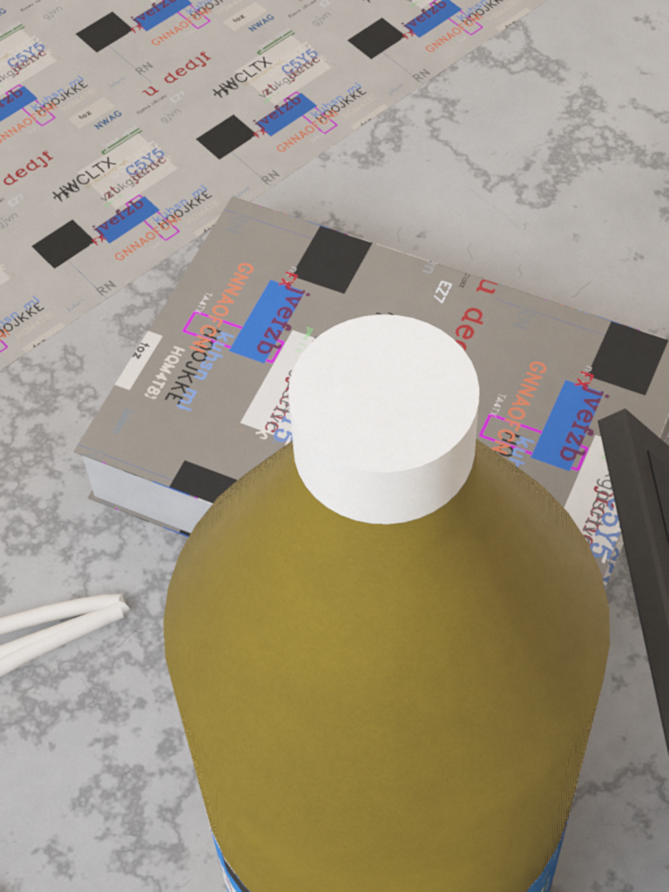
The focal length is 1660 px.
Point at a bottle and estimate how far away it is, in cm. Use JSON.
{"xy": [387, 638], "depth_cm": 28.3}
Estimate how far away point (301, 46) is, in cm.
182.9
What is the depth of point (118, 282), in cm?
166.0
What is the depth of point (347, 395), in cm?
26.2
